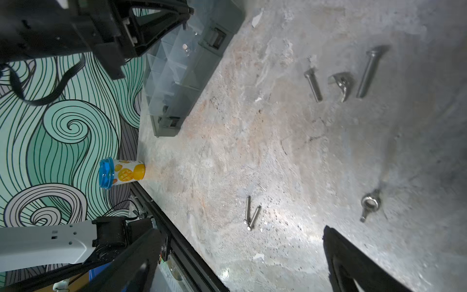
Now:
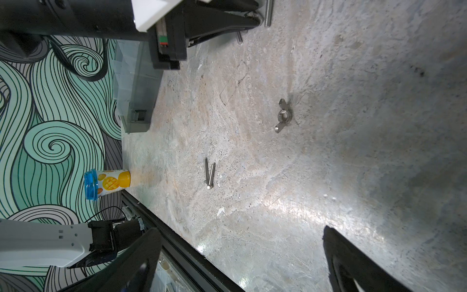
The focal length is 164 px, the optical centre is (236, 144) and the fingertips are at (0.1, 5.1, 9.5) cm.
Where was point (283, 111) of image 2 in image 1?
[371, 199]
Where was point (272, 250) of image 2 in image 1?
out of view
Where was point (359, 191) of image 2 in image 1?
out of view
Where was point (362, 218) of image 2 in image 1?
out of view
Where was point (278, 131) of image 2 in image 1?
[363, 220]
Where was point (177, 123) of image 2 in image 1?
[216, 144]
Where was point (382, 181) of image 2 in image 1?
out of view
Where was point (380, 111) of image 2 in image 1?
out of view
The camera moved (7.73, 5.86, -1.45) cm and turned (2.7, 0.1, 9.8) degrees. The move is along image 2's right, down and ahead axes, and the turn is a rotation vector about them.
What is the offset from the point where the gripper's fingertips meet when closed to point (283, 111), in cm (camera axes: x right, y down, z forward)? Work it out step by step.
Match in image 1: (371, 199)
Lens distortion: small
Without the rotation = (371, 199) rotated by (-2.7, -0.1, -9.8) degrees = (381, 183)
Parallax in x = 381 - 283 = 98 px
Pixels from centre = 381 - 236 = 145 px
Depth = (focal length × move right - pixels from centre × move ahead) / parallax = (164 × 7.73 - 145 × (-1.45)) / 98 = (1267.72 - (-210.25)) / 98 = 1477.97 / 98 = 15.1 cm
Right of the camera ≈ 4.2 cm
Down from the camera ≈ -2.8 cm
Offset = (right, down, depth) - fingertips = (4.2, -2.8, 15.1) - (0.1, 5.1, 9.5) = (4.1, -7.9, 5.6) cm
Between the fingers? no
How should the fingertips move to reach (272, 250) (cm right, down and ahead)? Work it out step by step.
Match in image 1: out of view, so can't triangulate
Depth by eye ≈ 17.3 cm
Right of the camera ≈ 3.8 cm
Down from the camera ≈ 10.5 cm
Offset = (right, down, depth) - fingertips = (3.8, 10.5, 17.3) - (0.1, 5.1, 9.5) = (3.7, 5.4, 7.8) cm
Between the fingers? no
